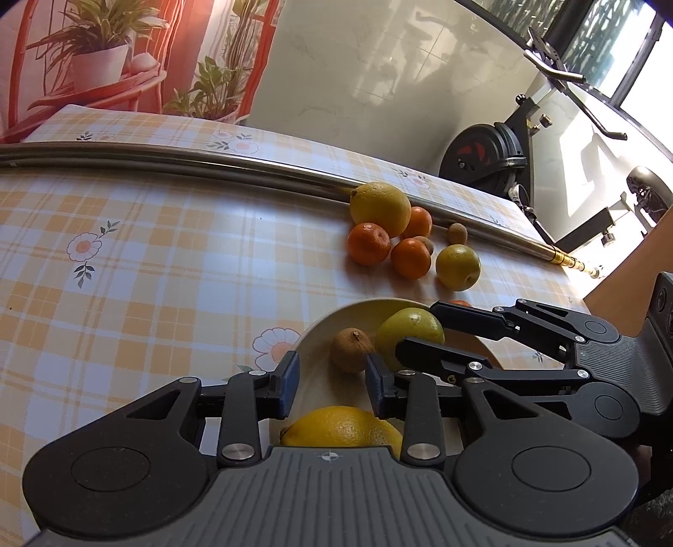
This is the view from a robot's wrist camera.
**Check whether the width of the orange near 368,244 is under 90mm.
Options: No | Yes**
Yes

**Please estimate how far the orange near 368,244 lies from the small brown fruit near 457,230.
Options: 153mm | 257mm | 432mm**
153mm

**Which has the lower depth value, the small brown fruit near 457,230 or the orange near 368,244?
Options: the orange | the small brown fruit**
the orange

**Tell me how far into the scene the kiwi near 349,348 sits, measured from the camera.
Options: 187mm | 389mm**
187mm

